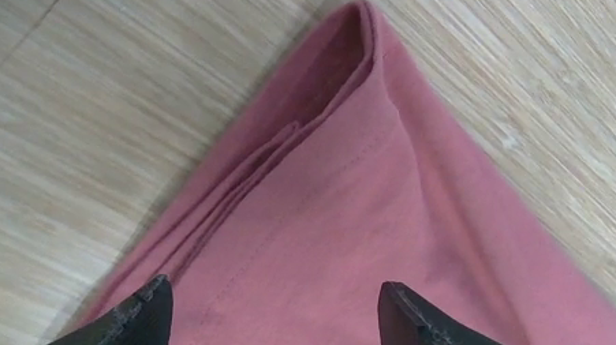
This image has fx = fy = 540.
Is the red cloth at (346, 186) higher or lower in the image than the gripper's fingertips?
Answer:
higher
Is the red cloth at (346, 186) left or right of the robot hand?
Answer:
right
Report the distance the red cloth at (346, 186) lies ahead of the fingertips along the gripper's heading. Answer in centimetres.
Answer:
~4.6 centimetres
